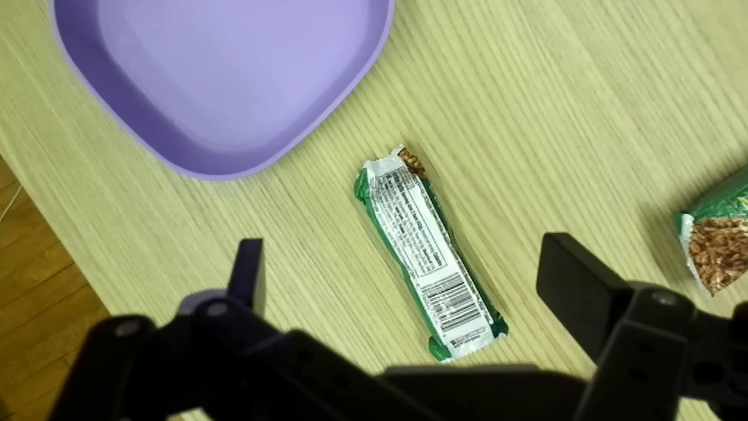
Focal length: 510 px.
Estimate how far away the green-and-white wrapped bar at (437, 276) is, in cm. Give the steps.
Physical span ≈ 13.2 cm
Opposite edges: (379, 158), (475, 351)
Apparent span = √((475 − 379)² + (351 − 158)²) = 216 px
Distance = focal length × physical span / apparent span = 510 × 13.2 / 216 = 31.2 cm
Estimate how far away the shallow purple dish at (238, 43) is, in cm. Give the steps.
Physical span ≈ 18.1 cm
Opposite edges: (72, 66), (371, 66)
Apparent span = 371 − 72 = 299 px
Distance = focal length × physical span / apparent span = 510 × 18.1 / 299 = 30.9 cm
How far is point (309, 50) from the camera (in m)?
0.317
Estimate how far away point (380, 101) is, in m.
0.318
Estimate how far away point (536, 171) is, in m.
0.310
